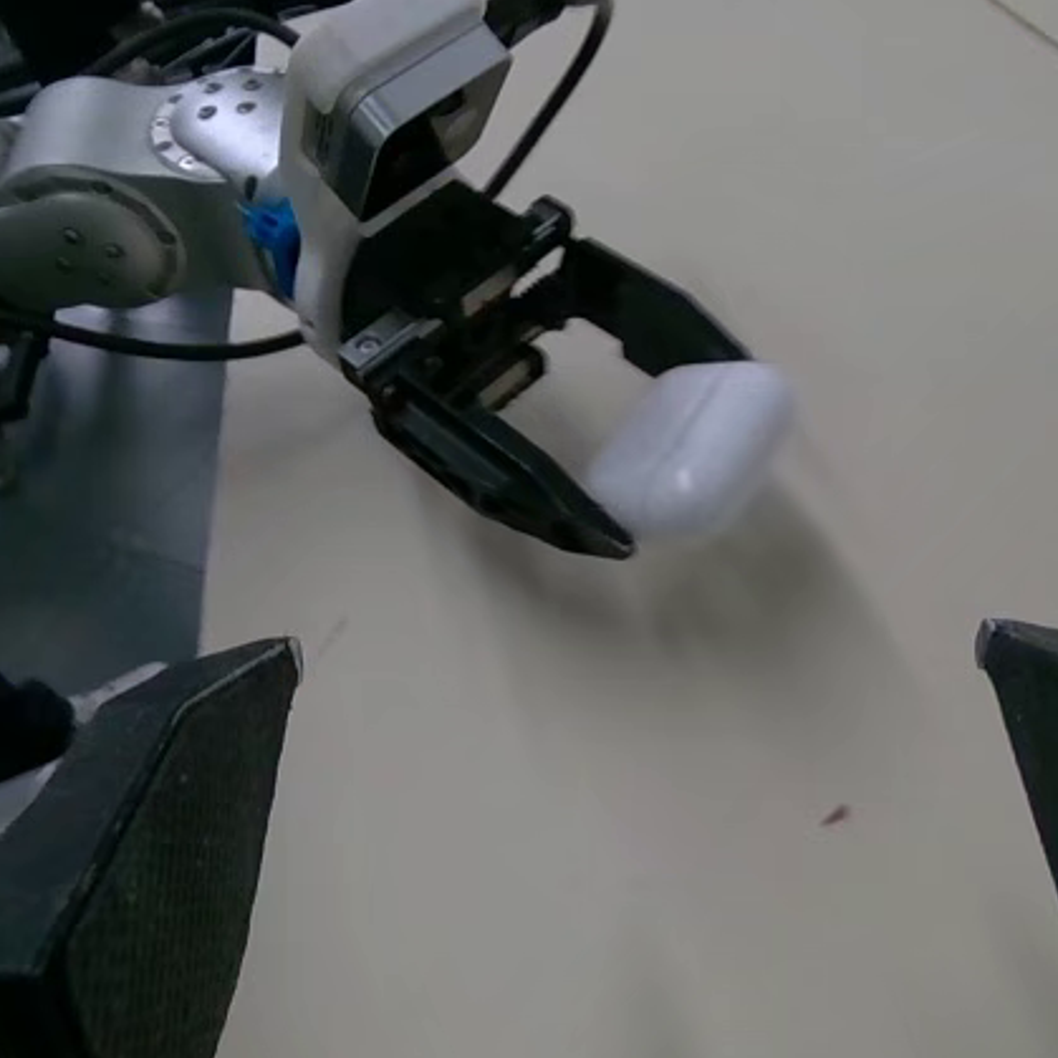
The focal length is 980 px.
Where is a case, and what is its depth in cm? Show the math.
Position in the image: (695, 443)
Edge pixels: (629, 532), (763, 364)
Span in pixels = √((763 − 629)² + (532 − 364)²) = 215 px
Real span ≈ 5.5 cm
Depth = focal length × real span / span in pixels = 980 × 5.5 / 215 = 25.1 cm
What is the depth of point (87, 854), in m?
0.062
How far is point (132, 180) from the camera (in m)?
0.295
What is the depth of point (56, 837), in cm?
6.4
